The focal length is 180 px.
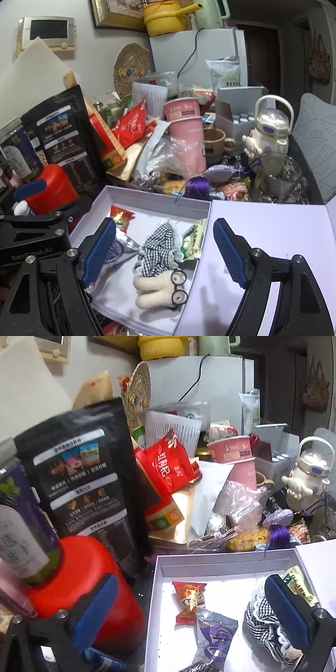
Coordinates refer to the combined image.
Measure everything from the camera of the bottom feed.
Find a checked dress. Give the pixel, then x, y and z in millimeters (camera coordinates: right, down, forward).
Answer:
[262,618], at (110, 136, 165)

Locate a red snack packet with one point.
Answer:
[189,600]

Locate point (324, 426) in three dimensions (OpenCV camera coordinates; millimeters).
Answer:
(1615, -895, 1282)

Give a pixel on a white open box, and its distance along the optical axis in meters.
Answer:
[157, 588], 0.239 meters

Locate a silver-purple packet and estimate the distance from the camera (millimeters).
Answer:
(208,651), 150 millimeters

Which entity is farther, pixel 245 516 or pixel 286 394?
pixel 286 394

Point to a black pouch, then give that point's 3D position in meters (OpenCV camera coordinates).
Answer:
(86, 478), at (-0.093, -0.030, 0.193)

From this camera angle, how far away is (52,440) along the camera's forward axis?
0.529 feet

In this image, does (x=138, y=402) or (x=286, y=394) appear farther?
(x=286, y=394)

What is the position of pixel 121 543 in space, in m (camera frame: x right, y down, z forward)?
(-0.065, 0.052, 0.239)

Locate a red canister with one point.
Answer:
[89, 588]

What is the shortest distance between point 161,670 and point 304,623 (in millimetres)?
211

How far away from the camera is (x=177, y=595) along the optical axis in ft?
0.848

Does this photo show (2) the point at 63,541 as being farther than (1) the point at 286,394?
No

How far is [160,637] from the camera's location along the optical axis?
0.205m

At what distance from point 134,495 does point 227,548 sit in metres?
0.172

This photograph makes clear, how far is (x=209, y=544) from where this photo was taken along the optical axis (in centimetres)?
26.3

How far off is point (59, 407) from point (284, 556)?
529 millimetres

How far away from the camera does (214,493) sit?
0.942ft

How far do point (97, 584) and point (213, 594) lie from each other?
215 mm

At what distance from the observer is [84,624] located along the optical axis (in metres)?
0.064

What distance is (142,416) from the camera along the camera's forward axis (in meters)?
0.443

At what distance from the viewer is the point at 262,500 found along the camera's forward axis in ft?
0.932
